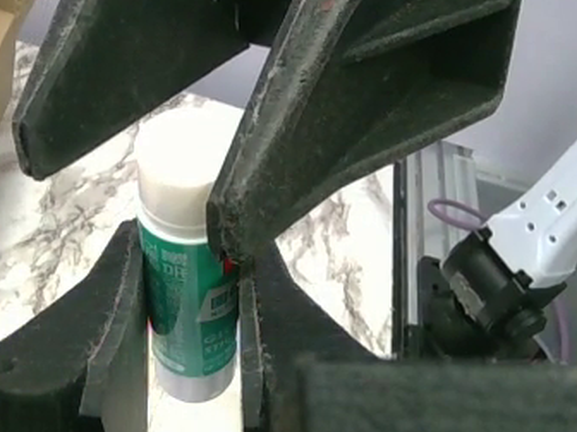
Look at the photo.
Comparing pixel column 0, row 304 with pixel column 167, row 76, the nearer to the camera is pixel column 167, row 76.
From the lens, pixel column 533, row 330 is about 57.2 cm away.
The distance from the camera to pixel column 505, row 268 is 55.9 cm.
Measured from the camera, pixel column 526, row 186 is 88.6 cm away.
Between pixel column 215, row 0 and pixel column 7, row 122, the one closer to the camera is pixel column 215, row 0.
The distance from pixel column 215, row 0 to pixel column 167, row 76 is 2.4 cm.
